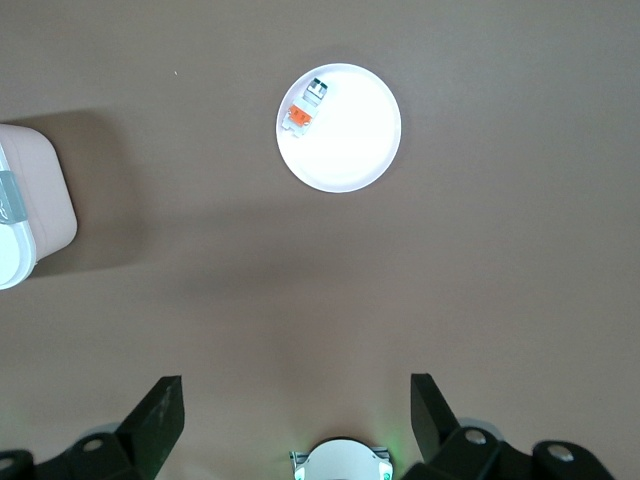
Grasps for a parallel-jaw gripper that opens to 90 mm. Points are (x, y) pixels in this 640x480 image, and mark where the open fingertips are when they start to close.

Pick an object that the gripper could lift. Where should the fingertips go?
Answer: [[273, 113], [322, 118]]

